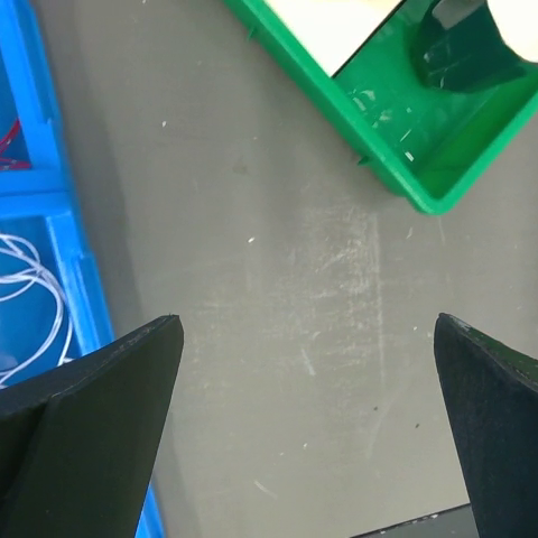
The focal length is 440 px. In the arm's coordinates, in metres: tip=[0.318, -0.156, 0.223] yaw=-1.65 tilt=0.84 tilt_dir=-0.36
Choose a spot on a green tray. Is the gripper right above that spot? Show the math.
Green tray: at (426, 140)
Spot straight below the gripper: (231, 275)
Offset right in the image ≈ 0.168 m
Offset up in the image ≈ 0.112 m
Image right, in the arm's axes = (cos(yaw), sin(yaw)) = (cos(-1.65), sin(-1.65)) = (-0.079, -0.997)
Image up, in the arm's axes = (-sin(yaw), cos(yaw)) = (0.997, -0.079)
Move = offset right × image right + offset up × image up = 0.168 × (-0.079, -0.997) + 0.112 × (0.997, -0.079) = (0.098, -0.176) m
Goal = tip + move = (0.318, -0.156) + (0.098, -0.176) = (0.416, -0.332) m
Length of the move = √(0.098² + (-0.176)²) = 0.201 m
Lined up (within 0.02 m)? 0.201 ≥ 0.02, so no
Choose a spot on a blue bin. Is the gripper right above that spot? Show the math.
Blue bin: at (6, 187)
Spot straight below the gripper: (231, 275)
Offset right in the image ≈ -0.124 m
Offset up in the image ≈ 0.057 m
Image right, in the arm's axes = (cos(yaw), sin(yaw)) = (cos(-1.65), sin(-1.65)) = (-0.079, -0.997)
Image up, in the arm's axes = (-sin(yaw), cos(yaw)) = (0.997, -0.079)
Move = offset right × image right + offset up × image up = -0.124 × (-0.079, -0.997) + 0.057 × (0.997, -0.079) = (0.067, 0.119) m
Goal = tip + move = (0.318, -0.156) + (0.067, 0.119) = (0.385, -0.037) m
Length of the move = √(0.067² + 0.119²) = 0.137 m
Lined up (within 0.02 m)? 0.137 ≥ 0.02, so no
